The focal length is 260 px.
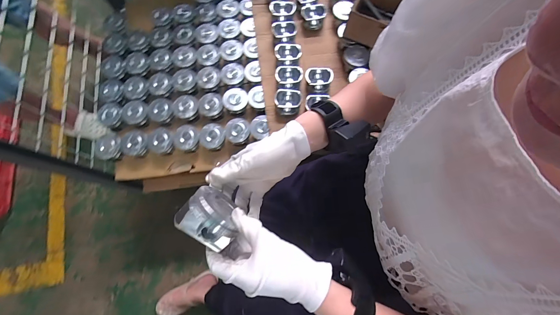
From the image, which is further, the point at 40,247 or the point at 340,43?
the point at 40,247

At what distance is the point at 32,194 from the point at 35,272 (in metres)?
0.31

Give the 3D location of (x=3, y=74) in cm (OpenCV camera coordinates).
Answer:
(-71.7, -21.4, 67.2)

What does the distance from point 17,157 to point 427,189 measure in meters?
0.69

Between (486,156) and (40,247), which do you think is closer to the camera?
(486,156)

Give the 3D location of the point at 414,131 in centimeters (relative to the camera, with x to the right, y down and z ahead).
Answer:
(14.2, -2.8, 27.3)

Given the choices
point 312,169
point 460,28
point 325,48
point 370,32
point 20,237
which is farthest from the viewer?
point 20,237

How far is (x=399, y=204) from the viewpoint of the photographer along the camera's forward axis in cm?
30.6

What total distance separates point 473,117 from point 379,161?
131mm

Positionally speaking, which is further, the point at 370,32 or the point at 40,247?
the point at 40,247

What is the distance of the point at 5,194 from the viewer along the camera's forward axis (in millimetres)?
1064

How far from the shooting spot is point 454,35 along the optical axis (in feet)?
0.79

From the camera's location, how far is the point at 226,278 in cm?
29.7

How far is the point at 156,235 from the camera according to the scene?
3.571 ft

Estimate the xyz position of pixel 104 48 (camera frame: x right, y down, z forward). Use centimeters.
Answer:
(-55.3, -34.6, 81.8)

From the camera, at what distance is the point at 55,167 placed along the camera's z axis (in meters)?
0.57

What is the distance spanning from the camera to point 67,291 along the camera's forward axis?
1007 millimetres

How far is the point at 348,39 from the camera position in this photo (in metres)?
0.78

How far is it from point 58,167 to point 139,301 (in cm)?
67.6

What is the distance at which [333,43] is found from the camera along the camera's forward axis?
0.82 meters

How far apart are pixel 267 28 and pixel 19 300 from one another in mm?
1365

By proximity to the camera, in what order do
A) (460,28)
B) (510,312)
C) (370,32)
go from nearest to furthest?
(510,312), (460,28), (370,32)

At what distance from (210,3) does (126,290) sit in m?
1.09
